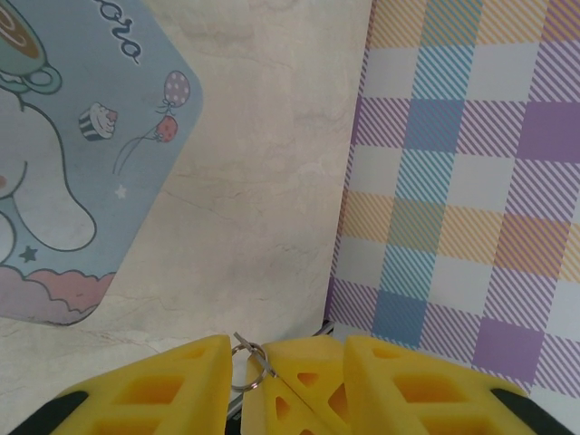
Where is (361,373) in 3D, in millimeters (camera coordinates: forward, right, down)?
(71, 15, 31)

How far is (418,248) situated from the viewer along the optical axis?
0.64 meters

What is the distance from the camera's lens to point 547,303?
1.795 ft

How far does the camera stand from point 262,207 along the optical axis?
1.303 feet

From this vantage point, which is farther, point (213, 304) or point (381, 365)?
point (213, 304)

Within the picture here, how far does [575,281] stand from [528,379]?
0.569ft

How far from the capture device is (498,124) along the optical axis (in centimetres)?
56.5

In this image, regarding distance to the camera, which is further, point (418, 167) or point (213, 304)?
point (418, 167)

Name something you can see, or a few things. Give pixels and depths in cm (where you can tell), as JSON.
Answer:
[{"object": "tin", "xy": [63, 163], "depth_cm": 12.9}, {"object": "key", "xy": [253, 356], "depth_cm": 11.7}, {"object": "ring", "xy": [242, 371]}]

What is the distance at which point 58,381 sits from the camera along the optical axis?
222mm

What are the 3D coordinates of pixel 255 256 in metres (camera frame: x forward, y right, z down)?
(0.403, -0.034, 0.042)

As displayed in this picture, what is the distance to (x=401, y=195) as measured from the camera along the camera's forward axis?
0.65 metres

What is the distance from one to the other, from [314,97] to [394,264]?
35.4cm

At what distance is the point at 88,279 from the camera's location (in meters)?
0.15

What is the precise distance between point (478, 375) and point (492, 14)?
674mm

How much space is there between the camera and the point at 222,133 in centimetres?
31.7

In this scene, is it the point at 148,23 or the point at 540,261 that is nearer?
the point at 148,23

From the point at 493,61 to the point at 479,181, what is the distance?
192mm
